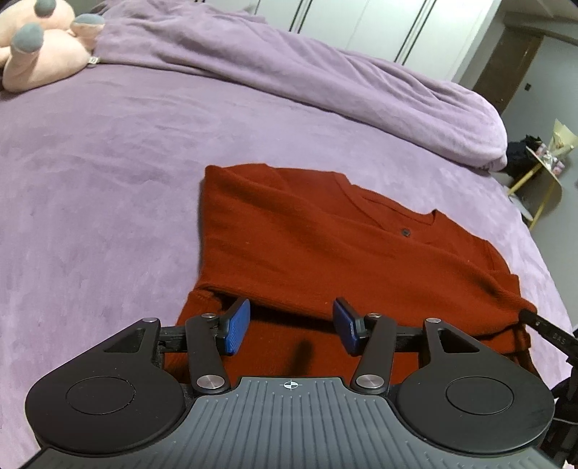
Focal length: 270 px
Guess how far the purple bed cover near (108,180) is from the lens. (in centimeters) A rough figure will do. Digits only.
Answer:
24
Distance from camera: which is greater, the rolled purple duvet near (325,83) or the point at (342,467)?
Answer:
rolled purple duvet near (325,83)
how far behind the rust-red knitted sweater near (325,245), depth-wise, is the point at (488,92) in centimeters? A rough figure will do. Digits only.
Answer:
207
